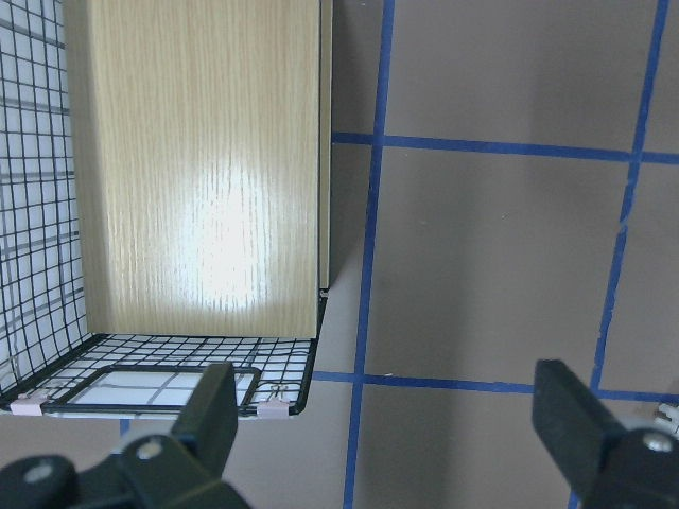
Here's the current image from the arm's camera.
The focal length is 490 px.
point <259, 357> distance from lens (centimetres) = 42.0
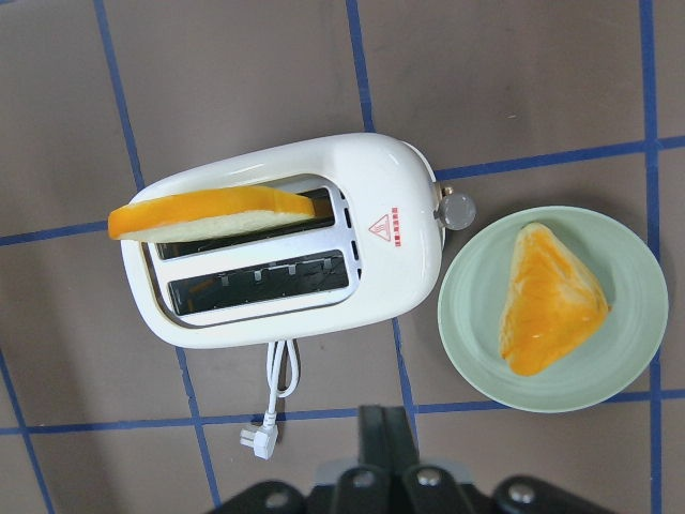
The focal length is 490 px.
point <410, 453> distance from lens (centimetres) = 12.6
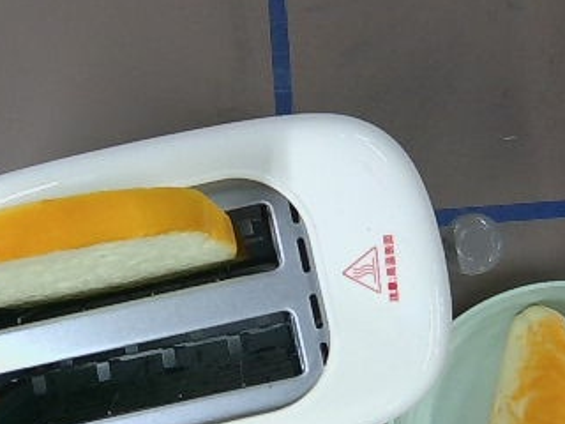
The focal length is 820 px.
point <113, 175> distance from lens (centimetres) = 30.6
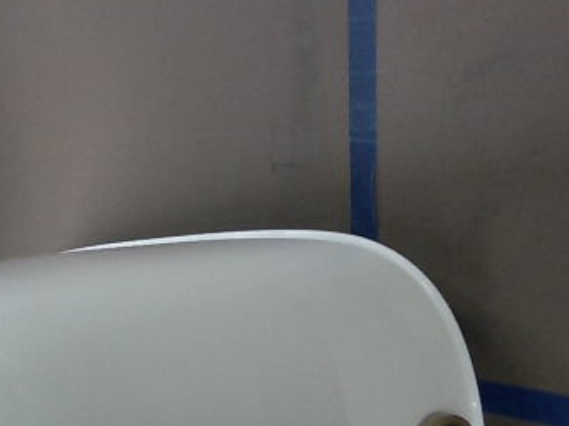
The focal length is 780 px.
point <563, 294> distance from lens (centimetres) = 21.5
